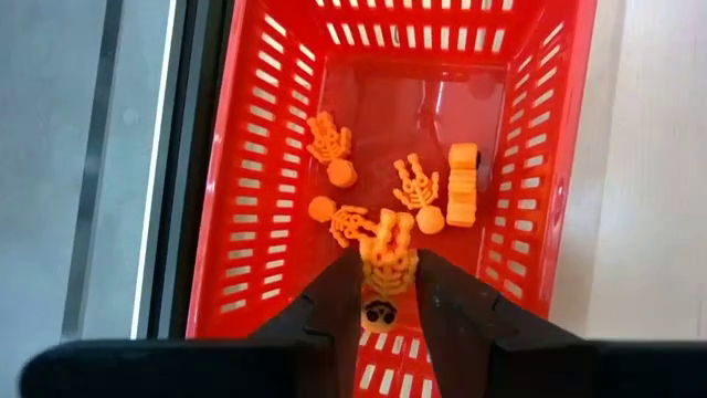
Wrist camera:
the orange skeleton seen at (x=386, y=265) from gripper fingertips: 1cm
